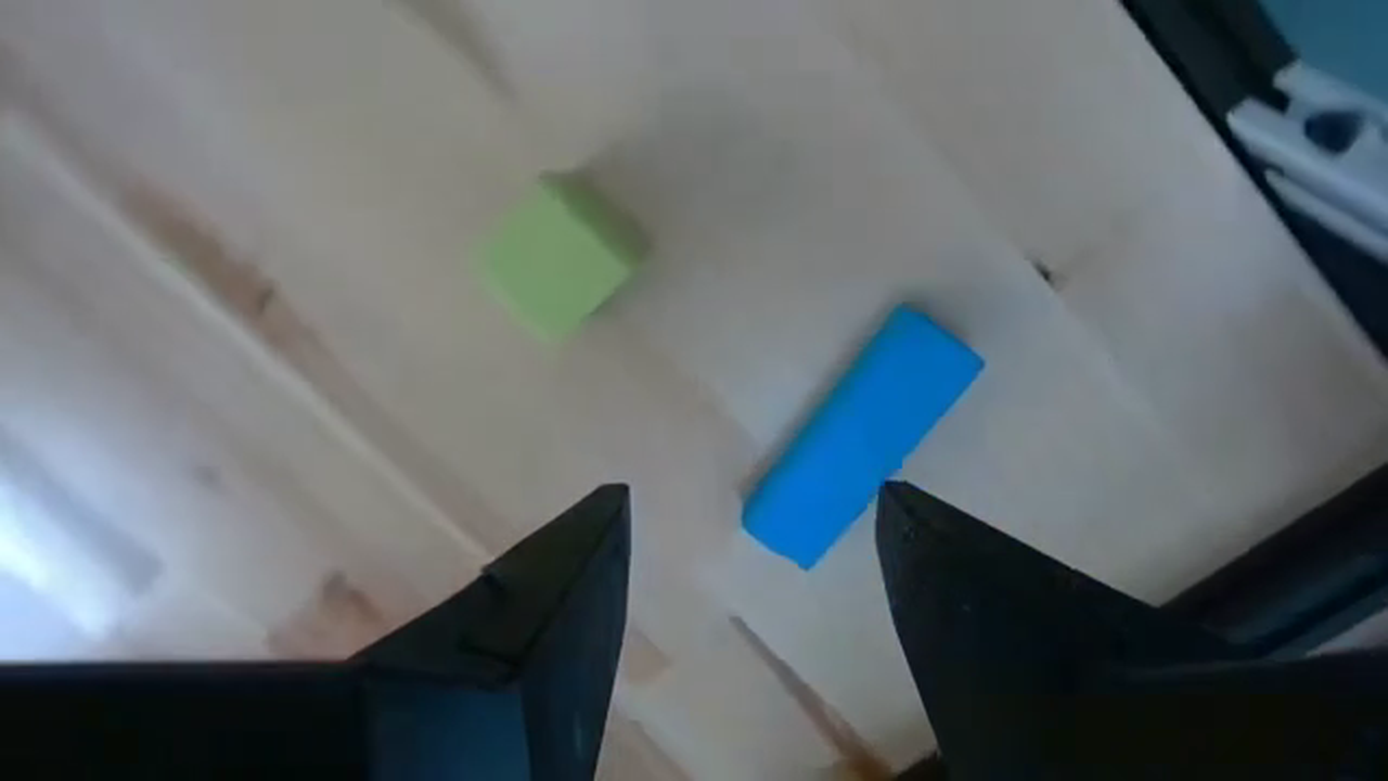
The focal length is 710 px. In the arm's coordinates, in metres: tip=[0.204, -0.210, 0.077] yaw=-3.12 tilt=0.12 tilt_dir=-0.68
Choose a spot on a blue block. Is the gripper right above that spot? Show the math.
Blue block: pixel (914, 369)
Going straight down, the gripper lands at: (766, 374)
Gap right in the picture ≈ 0.039 m
Gap up in the picture ≈ 0.005 m
Picture right, in the arm's axes = (cos(yaw), sin(yaw)) = (cos(-3.12), sin(-3.12)) = (-1.000, -0.022)
Picture up, in the arm's axes = (-sin(yaw), cos(yaw)) = (0.022, -1.000)
Move = gap right × picture right + gap up × picture up = 0.039 × (-1.000, -0.022) + 0.005 × (0.022, -1.000) = (-0.039, -0.006) m
Goal = tip + move = (0.204, -0.210) + (-0.039, -0.006) = (0.165, -0.216) m
Length of the move = √((-0.039)² + (-0.006)²) = 0.039 m
Lined up (within 0.02 m)? 0.039 ≥ 0.02, so no
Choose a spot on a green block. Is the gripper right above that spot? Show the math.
Green block: pixel (560, 250)
Going straight down, the gripper lands at: (766, 374)
Gap right in the picture ≈ -0.048 m
Gap up in the picture ≈ 0.037 m
Picture right, in the arm's axes = (cos(yaw), sin(yaw)) = (cos(-3.12), sin(-3.12)) = (-1.000, -0.022)
Picture up, in the arm's axes = (-sin(yaw), cos(yaw)) = (0.022, -1.000)
Move = gap right × picture right + gap up × picture up = -0.048 × (-1.000, -0.022) + 0.037 × (0.022, -1.000) = (0.049, -0.036) m
Goal = tip + move = (0.204, -0.210) + (0.049, -0.036) = (0.253, -0.246) m
Length of the move = √(0.049² + (-0.036)²) = 0.061 m
Lined up (within 0.02 m)? 0.061 ≥ 0.02, so no
